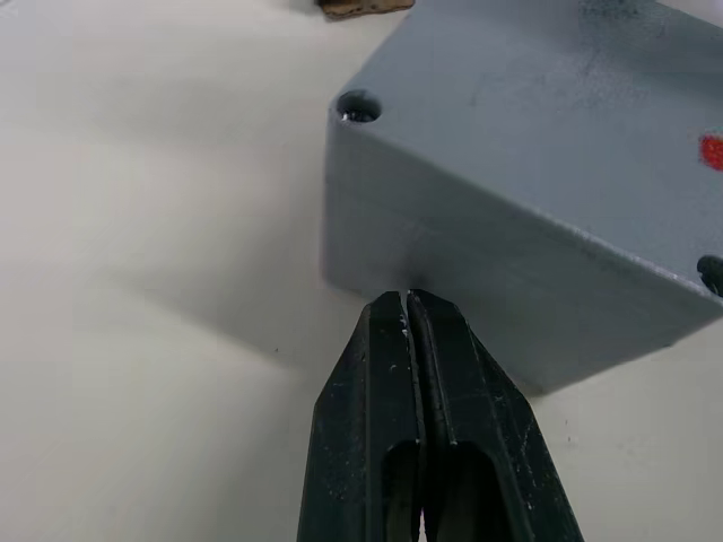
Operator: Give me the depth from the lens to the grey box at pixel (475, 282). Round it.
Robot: The camera is 8cm from the grey box at pixel (475, 282).
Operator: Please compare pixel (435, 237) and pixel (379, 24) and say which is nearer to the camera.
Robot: Pixel (435, 237) is the nearer one.
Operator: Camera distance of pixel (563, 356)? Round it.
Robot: About 9cm from the camera.
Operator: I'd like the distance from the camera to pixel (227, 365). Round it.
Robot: Around 10cm.
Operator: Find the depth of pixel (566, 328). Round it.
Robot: That's 8cm.
